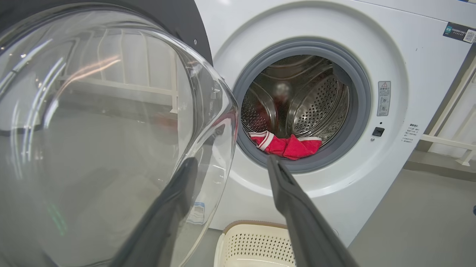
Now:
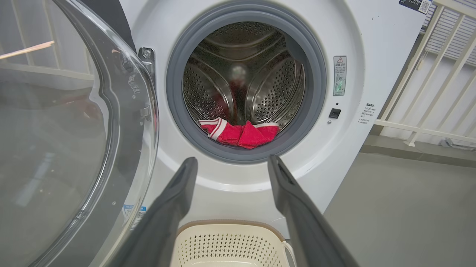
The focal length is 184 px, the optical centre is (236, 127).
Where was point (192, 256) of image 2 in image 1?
[236, 251]
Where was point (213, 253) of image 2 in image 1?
[254, 252]
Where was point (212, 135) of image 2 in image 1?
[260, 146]
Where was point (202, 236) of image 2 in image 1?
[246, 235]
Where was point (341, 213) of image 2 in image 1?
[381, 230]
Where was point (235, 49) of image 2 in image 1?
[280, 69]
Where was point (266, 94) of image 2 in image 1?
[307, 108]
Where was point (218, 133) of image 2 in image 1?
[266, 144]
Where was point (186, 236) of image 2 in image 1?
[233, 233]
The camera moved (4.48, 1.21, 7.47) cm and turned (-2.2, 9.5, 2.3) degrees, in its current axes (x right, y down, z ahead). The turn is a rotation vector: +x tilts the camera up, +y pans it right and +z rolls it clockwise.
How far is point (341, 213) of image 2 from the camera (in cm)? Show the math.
Same point in image 1: (381, 230)
Lens distortion: too large to triangulate
Depth ~ 75.3 cm
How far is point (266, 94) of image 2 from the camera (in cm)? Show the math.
Same point in image 1: (307, 108)
Lens distortion: small
Corrected for the turn = (307, 108) rotated by (2.2, -9.5, -2.3) degrees = (273, 100)
Disparity in x = 273 - 266 = 7 px, too small to triangulate
Depth ~ 70.9 cm
